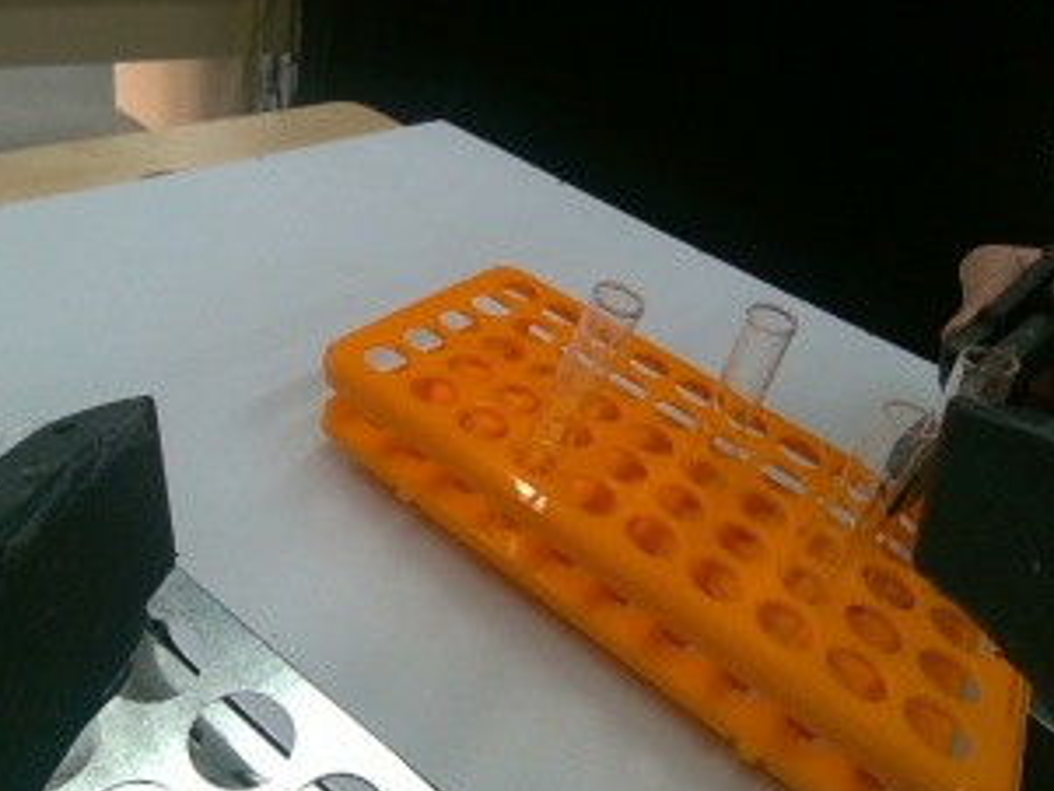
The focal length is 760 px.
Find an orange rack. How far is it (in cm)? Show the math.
Location: (842, 673)
Edges: (401, 309), (1018, 776)
Span in the image = sqrt((1018 - 401)^2 + (776 - 309)^2) = 774 px
Actual span: about 24.3 cm
Distance = focal length * actual span / span in the image = 760 * 24.3 / 774 = 23.9 cm
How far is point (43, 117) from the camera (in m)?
2.025
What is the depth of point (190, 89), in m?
1.903
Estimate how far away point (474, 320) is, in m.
0.317
